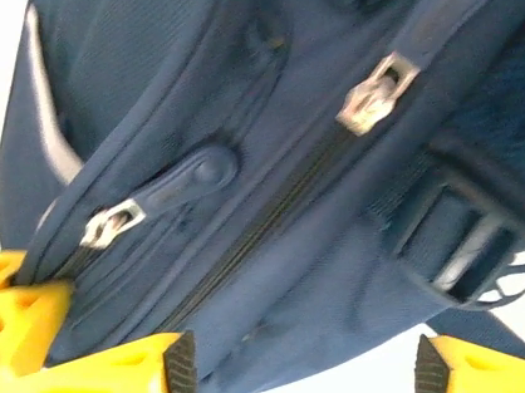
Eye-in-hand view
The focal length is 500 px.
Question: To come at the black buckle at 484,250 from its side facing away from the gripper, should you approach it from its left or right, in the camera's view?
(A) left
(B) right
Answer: B

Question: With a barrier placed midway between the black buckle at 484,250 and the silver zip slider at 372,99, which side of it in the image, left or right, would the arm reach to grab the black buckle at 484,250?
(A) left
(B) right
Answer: B

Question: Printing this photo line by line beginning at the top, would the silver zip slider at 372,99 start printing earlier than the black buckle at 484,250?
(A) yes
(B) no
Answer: A

